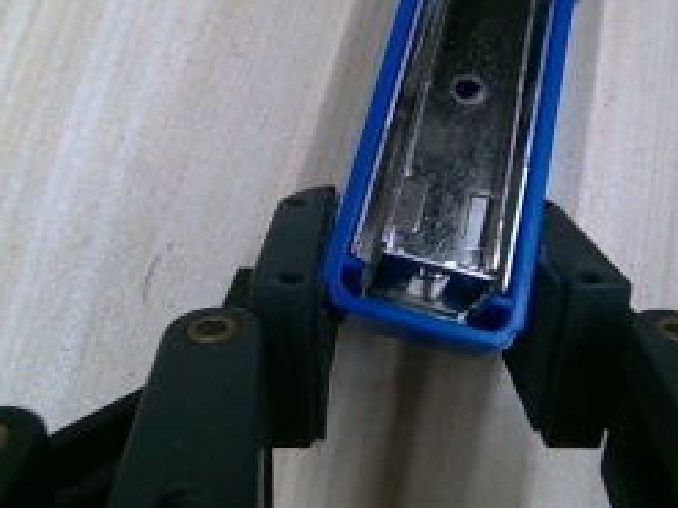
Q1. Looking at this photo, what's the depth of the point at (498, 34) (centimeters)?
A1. 8.9

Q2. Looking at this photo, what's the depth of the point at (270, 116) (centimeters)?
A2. 12.1

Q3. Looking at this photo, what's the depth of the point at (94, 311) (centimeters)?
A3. 11.2

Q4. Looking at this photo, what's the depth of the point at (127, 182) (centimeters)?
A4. 11.8

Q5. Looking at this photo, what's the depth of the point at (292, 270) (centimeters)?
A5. 7.8

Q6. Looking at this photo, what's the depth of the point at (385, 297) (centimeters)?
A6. 8.1

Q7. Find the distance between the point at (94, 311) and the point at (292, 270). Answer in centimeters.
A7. 5.2

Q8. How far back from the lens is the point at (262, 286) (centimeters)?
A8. 7.6

